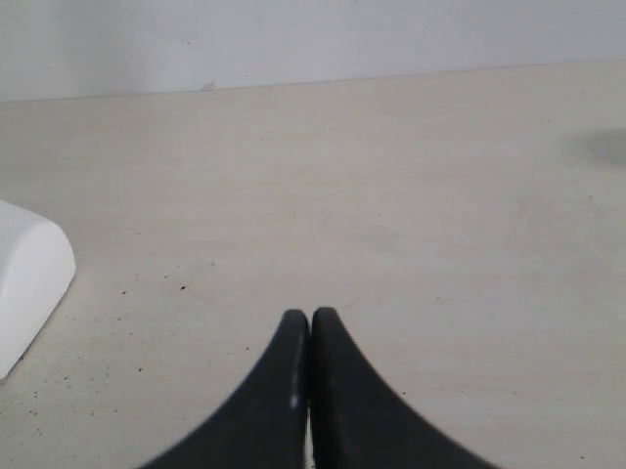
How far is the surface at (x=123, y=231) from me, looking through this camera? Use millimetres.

443 millimetres

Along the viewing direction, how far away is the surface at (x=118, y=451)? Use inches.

10.9 inches

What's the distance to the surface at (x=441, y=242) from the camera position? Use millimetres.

386 millimetres

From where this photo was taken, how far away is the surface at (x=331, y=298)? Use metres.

0.351 metres

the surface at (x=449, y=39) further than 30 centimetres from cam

Yes

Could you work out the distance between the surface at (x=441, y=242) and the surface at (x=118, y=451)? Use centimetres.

26.5 centimetres

